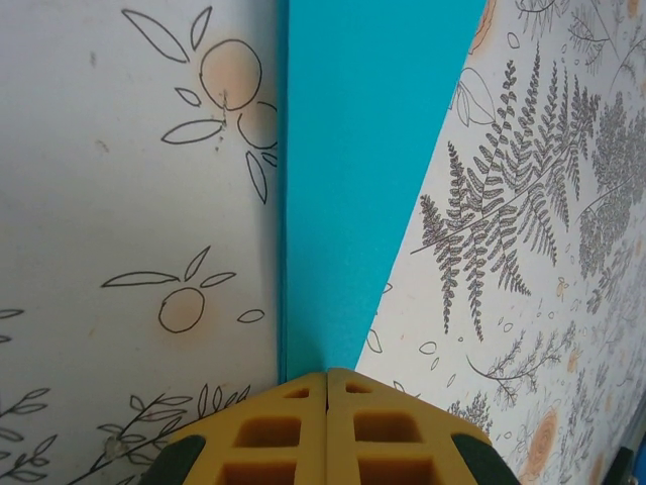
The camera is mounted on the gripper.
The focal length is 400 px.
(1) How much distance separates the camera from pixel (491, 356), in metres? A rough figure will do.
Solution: About 0.16m
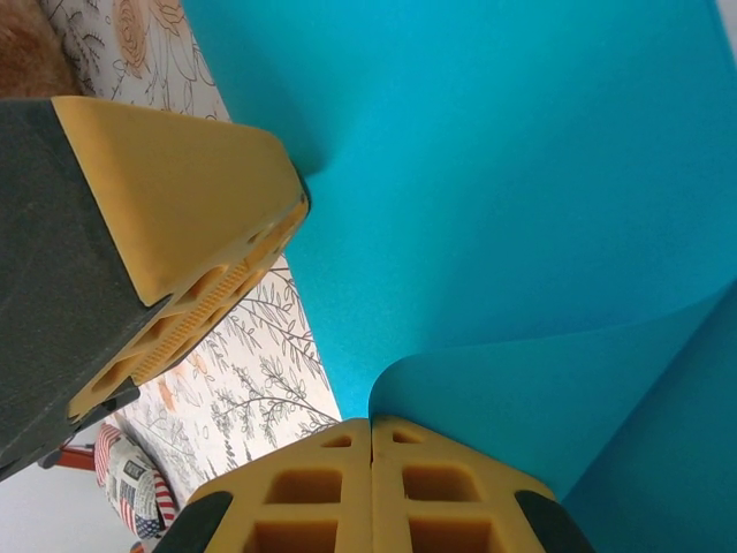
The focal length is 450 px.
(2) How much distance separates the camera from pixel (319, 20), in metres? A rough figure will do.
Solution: About 0.09m
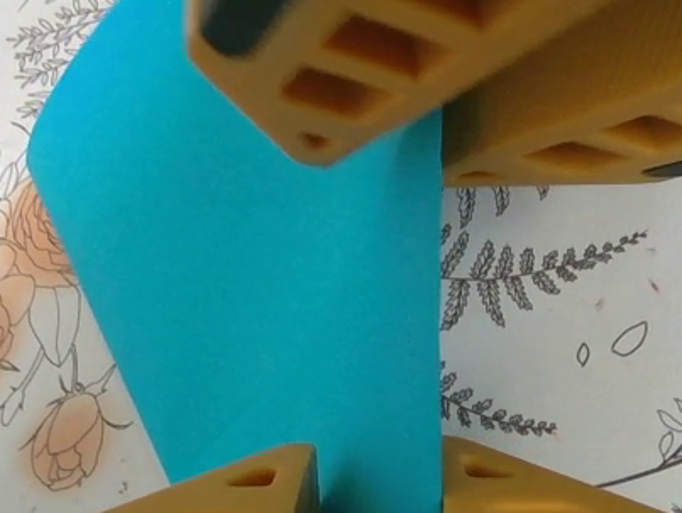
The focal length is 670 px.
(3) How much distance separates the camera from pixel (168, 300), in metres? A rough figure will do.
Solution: About 0.14m
